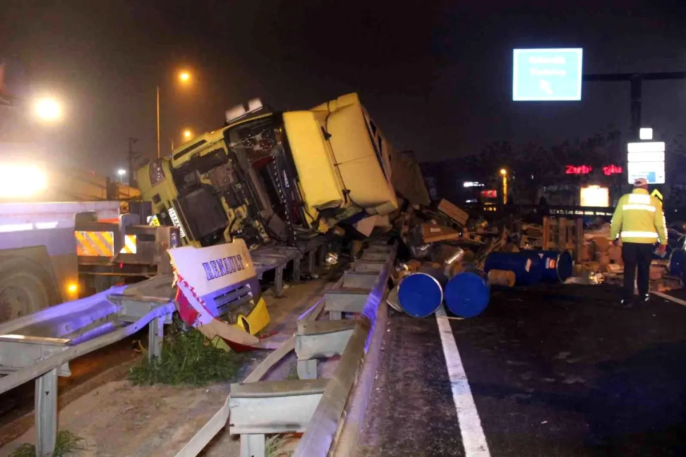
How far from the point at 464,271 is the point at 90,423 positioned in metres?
5.33

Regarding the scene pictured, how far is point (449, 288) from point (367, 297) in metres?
2.34

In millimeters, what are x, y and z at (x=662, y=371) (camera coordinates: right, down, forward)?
(3073, 1373, 5758)

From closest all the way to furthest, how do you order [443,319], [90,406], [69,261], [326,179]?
[90,406], [69,261], [443,319], [326,179]

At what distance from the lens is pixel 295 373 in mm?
5633

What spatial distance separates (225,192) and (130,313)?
532 cm

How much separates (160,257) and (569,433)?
170 inches

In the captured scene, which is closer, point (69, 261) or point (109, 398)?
point (109, 398)

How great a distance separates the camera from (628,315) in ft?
27.7

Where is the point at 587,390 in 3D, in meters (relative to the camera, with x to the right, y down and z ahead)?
(2.15, 1.42, 5.27)

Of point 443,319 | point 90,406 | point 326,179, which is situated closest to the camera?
point 90,406

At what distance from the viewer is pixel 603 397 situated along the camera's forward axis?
16.7 feet

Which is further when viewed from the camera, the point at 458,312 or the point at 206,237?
the point at 206,237

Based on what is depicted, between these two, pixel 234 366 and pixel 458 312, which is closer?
pixel 234 366

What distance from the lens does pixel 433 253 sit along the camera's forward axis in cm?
1445

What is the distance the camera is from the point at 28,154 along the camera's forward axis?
23.6 feet

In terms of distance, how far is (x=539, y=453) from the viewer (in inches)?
157

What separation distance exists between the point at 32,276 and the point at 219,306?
1820 millimetres

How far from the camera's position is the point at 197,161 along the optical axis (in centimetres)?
1056

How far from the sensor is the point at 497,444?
13.6 feet

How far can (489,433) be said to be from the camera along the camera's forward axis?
4344 mm

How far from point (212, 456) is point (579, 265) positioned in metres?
10.1

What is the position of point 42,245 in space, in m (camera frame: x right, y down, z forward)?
(-3.05, 0.17, 6.07)
